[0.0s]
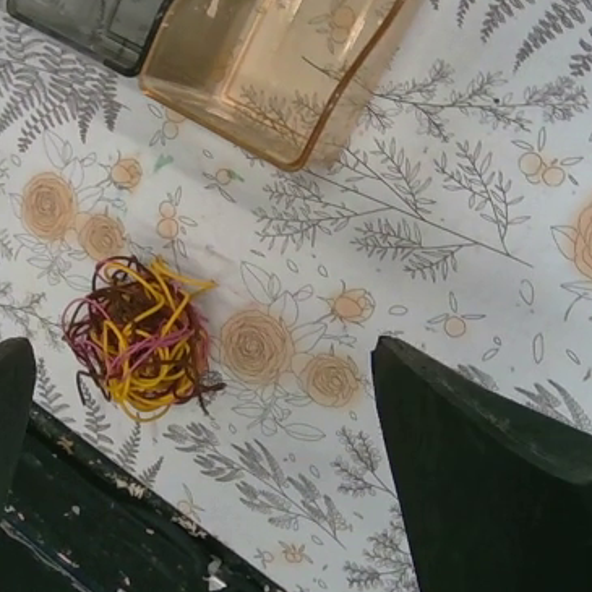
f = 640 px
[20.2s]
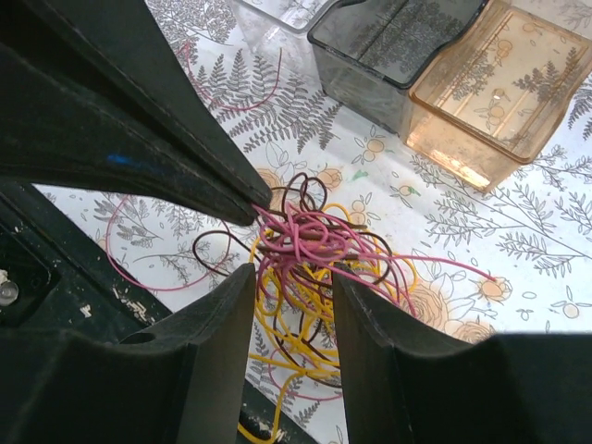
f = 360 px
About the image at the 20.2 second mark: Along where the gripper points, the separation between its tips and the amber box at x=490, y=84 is 19cm.
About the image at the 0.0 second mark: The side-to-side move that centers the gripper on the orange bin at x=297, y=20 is 4cm to the right.
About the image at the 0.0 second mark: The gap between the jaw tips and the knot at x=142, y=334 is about 15cm.
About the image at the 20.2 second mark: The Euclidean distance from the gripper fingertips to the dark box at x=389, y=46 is 24cm.
